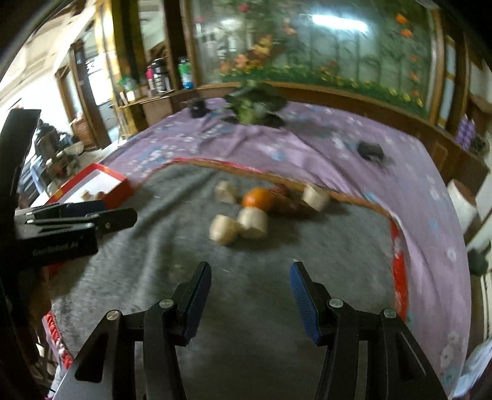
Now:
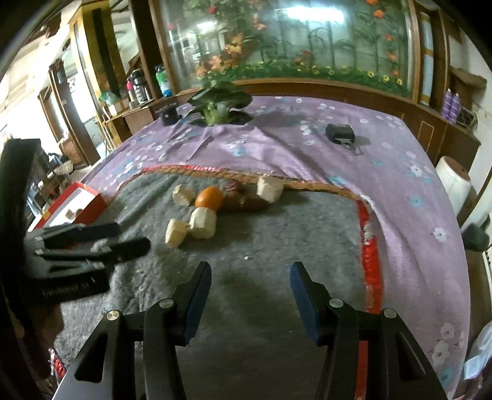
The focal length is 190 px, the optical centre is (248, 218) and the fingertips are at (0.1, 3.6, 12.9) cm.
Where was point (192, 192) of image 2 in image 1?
[237, 190]
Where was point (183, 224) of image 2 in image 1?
[233, 222]
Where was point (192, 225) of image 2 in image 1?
[245, 224]
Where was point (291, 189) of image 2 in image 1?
[333, 199]
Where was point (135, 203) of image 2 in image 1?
[168, 193]
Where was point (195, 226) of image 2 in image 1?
[249, 226]
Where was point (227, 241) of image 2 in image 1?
[274, 243]
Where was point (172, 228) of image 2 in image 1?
[224, 225]
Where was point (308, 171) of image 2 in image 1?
[347, 184]
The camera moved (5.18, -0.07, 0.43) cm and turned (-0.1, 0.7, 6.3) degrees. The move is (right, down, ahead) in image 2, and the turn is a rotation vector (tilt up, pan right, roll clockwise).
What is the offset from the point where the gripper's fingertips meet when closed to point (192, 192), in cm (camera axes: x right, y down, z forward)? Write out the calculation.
Match in image 1: (237, 190)
Lens distortion: small
Without the rotation = (237, 190) rotated by (0.1, -0.7, -6.3) degrees = (232, 191)
Disparity in x = 232 - 192 = 40 px
Pixels from centre = 232 - 248 = -16 px
Depth = (focal length · move right - pixels from centre · move ahead) / disparity = (190 · 5.18 - (-16) · 0.43) / 40 = (984.2 - (-6.88)) / 40 = 991.08 / 40 = 24.8 cm
Right of the camera ≈ -7.5 cm
Down from the camera ≈ -3.6 cm
Offset = (right, down, depth) - fingertips = (-7.5, -3.6, 24.8) - (0.1, 3.6, 12.9) = (-7.6, -7.2, 11.9) cm
Between the fingers? no
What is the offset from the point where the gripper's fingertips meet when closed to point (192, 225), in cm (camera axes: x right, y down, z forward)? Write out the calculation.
Match in image 1: (245, 224)
Lens distortion: small
Without the rotation = (245, 224) rotated by (0.1, -0.7, -6.3) degrees = (243, 224)
Disparity in x = 243 - 192 = 51 px
Pixels from centre = 243 - 248 = -5 px
Depth = (focal length · move right - pixels from centre · move ahead) / disparity = (190 · 5.18 - (-5) · 0.43) / 51 = (984.2 - (-2.15)) / 51 = 986.35 / 51 = 19.3 cm
Right of the camera ≈ -5.8 cm
Down from the camera ≈ 0.6 cm
Offset = (right, down, depth) - fingertips = (-5.8, 0.6, 19.3) - (0.1, 3.6, 12.9) = (-5.9, -3.0, 6.4) cm
Between the fingers? no
